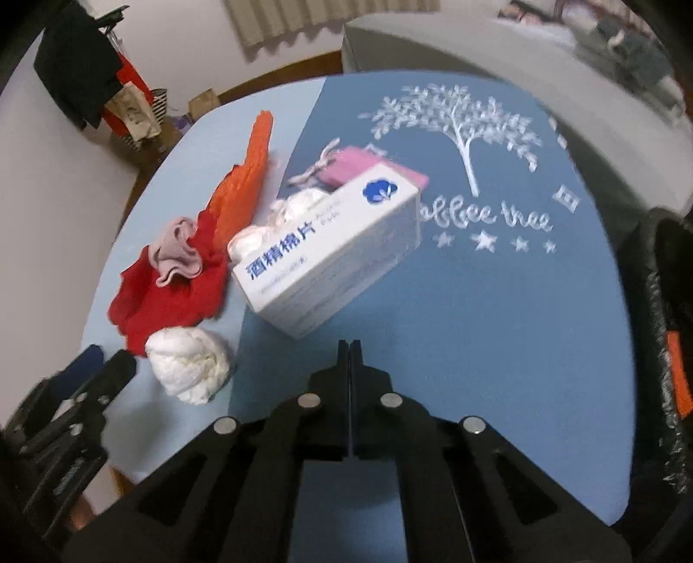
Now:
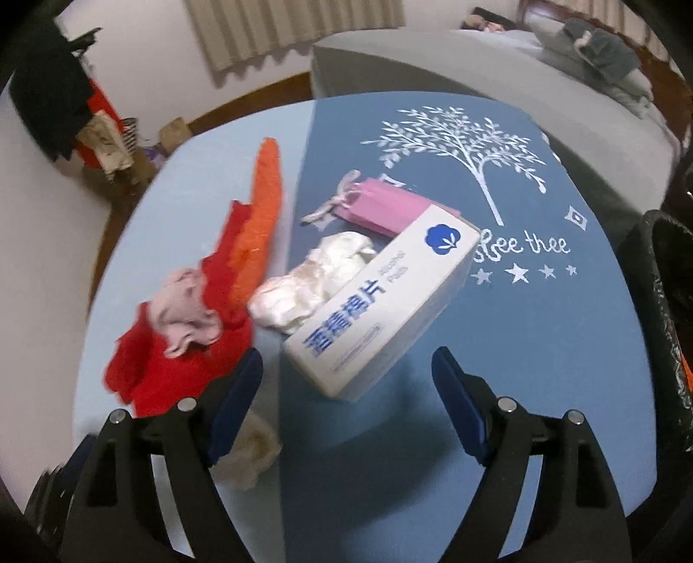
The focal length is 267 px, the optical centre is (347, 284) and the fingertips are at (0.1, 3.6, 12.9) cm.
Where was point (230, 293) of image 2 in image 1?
[213, 237]
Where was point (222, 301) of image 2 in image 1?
[206, 243]
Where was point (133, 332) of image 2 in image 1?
[134, 268]
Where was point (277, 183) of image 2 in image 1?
[265, 149]
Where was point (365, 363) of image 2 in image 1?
[286, 288]
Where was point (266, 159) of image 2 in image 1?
[259, 129]
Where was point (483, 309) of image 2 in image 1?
[439, 270]
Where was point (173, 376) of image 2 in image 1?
[162, 307]
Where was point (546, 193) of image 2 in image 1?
[535, 172]
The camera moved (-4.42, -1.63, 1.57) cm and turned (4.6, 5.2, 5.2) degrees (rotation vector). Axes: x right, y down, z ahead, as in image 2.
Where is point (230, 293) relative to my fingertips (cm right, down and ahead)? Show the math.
Same point in image 1: (213, 237)
Lens distortion: too large to triangulate
Depth by eye ≈ 15.0 cm
Right of the camera ≈ -7.1 cm
Down from the camera ≈ 0.5 cm
Offset = (right, down, depth) − fingertips = (-7.1, 0.5, 15.0) − (0.1, 3.6, 12.9) = (-7.2, -3.1, 2.1) cm
Is that point where the fingertips would close? no
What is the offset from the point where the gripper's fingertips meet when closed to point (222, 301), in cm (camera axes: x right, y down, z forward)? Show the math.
Same point in image 1: (206, 243)
Lens distortion: too large to triangulate
Depth by eye ≈ 14.9 cm
Right of the camera ≈ -7.6 cm
Down from the camera ≈ 1.0 cm
Offset = (right, down, depth) − fingertips = (-7.6, 1.0, 14.9) − (0.1, 3.6, 12.9) = (-7.7, -2.6, 2.0) cm
Is that point where the fingertips would close? no
